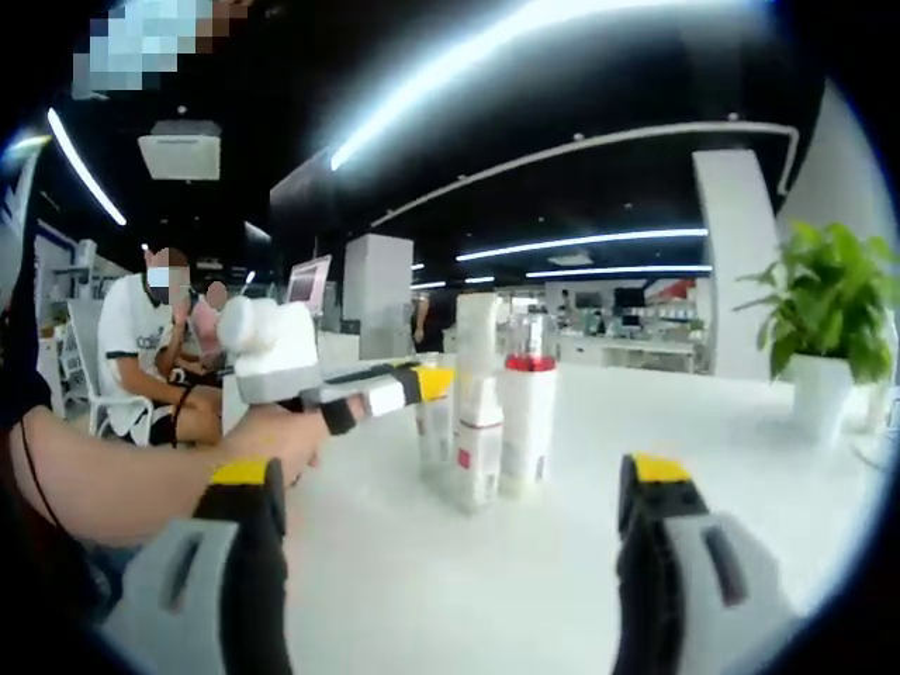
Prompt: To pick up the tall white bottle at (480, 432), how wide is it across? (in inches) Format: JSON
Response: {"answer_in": 1.3}

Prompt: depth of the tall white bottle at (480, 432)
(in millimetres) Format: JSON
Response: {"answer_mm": 206}

